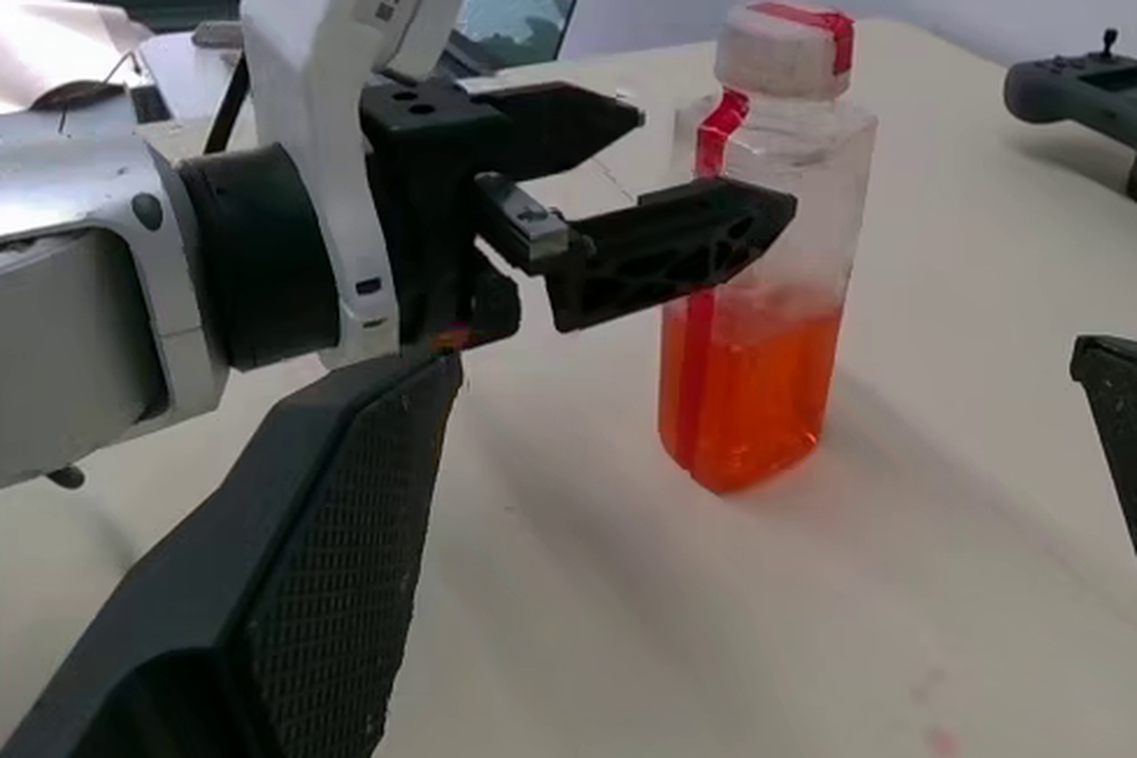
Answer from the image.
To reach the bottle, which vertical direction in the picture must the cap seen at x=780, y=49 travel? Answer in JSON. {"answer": "down"}
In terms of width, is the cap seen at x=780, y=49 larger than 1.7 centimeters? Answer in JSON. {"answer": true}
